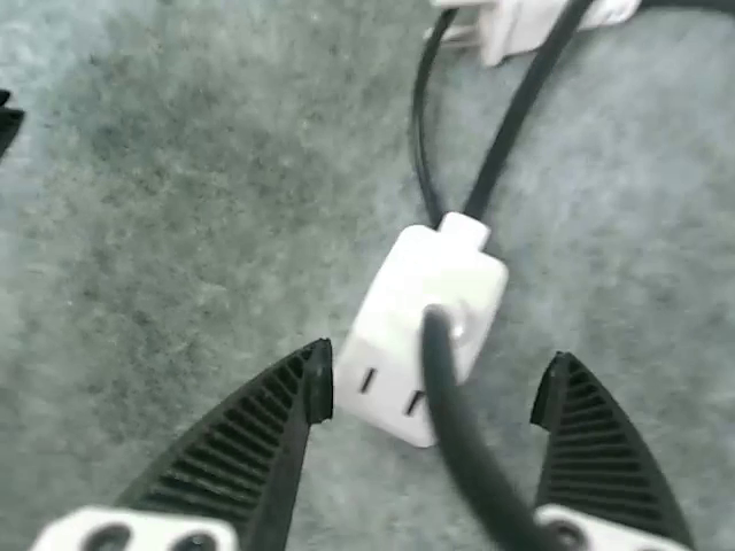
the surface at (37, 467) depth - 14.9 centimeters.
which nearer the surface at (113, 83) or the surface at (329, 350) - The surface at (329, 350).
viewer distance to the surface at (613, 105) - 14.2 centimeters.
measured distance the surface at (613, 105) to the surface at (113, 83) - 14.1 centimeters.
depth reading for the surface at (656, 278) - 14.0 centimeters.
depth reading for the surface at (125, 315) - 14.8 centimeters.
